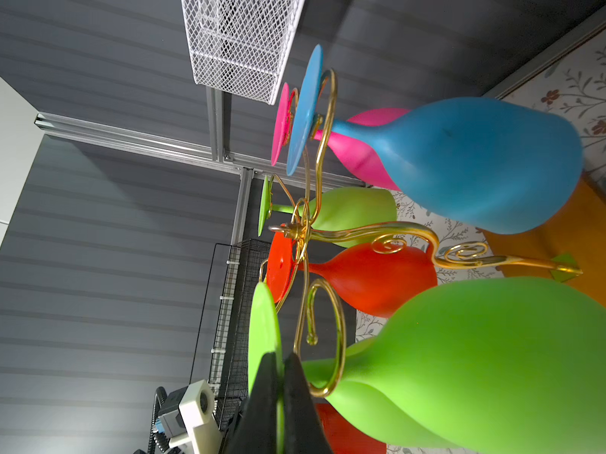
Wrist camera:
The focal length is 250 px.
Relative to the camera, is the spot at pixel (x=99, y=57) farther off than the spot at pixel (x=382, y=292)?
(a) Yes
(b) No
a
